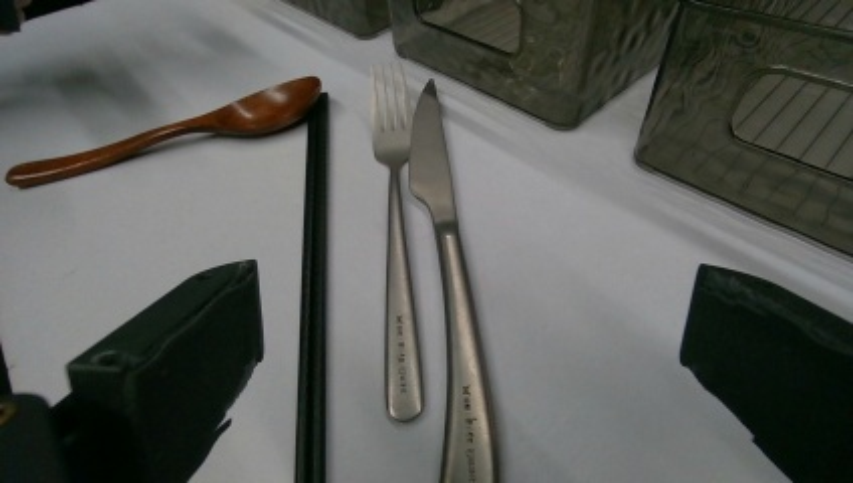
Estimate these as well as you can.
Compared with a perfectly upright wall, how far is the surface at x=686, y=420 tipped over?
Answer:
90°
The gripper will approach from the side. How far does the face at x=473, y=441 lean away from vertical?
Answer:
87°
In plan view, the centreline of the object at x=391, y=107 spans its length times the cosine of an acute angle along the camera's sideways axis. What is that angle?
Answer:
84°
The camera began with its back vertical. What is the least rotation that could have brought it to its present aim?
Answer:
50°
